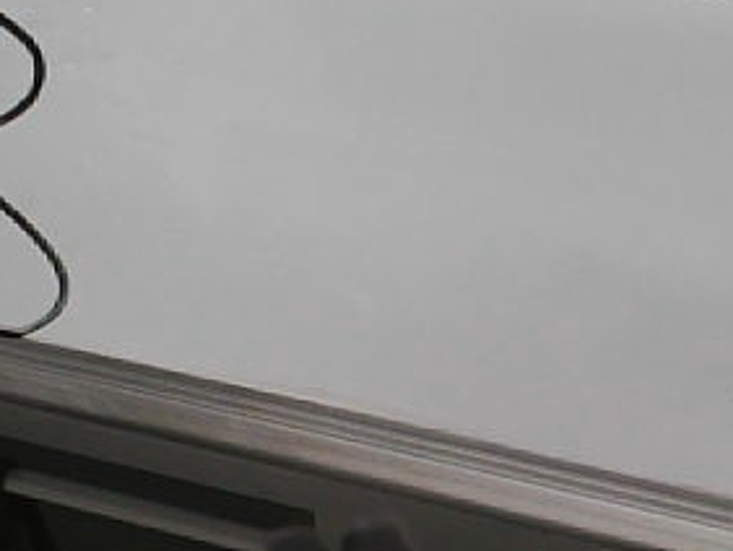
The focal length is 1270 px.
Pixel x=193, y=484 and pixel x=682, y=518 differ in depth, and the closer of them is pixel x=682, y=518.
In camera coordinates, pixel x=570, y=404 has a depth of 34cm.
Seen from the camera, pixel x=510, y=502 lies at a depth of 34cm.
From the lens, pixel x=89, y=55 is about 36cm away.
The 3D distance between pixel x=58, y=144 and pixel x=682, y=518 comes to 20cm.
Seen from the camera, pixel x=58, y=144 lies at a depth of 37cm.
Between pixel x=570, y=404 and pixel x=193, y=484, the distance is 18cm.
